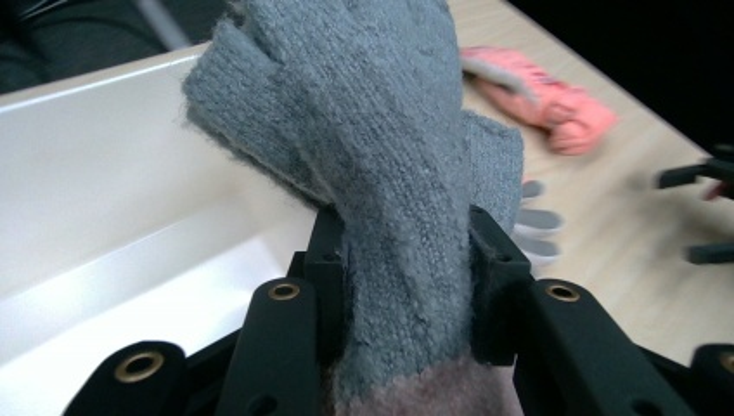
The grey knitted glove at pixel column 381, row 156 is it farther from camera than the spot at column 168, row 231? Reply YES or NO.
NO
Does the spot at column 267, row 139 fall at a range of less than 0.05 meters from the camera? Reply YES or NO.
NO
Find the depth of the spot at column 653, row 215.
Roughly 43 centimeters
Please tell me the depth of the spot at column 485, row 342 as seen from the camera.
Roughly 8 centimeters
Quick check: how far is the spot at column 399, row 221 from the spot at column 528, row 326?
Roughly 3 centimeters
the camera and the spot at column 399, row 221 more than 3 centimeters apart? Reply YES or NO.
YES
